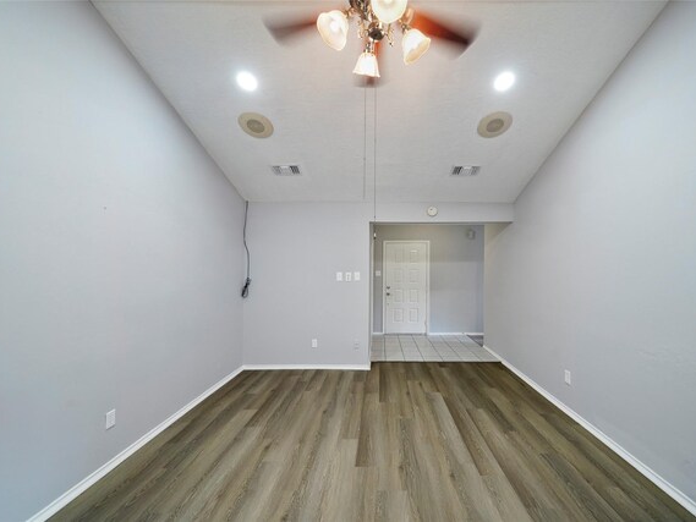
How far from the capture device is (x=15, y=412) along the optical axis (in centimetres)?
137

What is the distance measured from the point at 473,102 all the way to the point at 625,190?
1.34m

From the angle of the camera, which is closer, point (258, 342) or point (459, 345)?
point (258, 342)

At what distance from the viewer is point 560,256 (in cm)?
244

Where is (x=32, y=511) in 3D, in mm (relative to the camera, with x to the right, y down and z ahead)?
(-1636, 1312, 1432)

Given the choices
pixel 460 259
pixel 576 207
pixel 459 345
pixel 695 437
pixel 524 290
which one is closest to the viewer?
pixel 695 437

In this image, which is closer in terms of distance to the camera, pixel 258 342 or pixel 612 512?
pixel 612 512

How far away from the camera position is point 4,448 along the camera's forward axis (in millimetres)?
1332

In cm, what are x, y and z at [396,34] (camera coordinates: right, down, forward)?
(36, -160, 179)

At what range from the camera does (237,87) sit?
2174 mm

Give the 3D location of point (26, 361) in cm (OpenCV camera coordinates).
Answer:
(-164, 52, 141)

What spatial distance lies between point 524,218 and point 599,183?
108 cm

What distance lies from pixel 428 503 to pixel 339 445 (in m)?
0.74

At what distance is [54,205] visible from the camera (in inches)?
60.7

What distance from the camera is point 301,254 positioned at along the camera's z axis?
11.7 ft

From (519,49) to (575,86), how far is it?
0.65 meters

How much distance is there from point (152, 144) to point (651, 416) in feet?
13.6

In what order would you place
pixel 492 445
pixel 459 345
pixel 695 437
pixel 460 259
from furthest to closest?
1. pixel 460 259
2. pixel 459 345
3. pixel 492 445
4. pixel 695 437

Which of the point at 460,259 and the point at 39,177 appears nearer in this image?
the point at 39,177

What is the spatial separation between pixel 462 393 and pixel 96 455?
121 inches

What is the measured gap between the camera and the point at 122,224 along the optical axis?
191 centimetres

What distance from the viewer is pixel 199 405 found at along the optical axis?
2.65m

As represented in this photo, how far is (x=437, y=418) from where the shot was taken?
2.29 meters
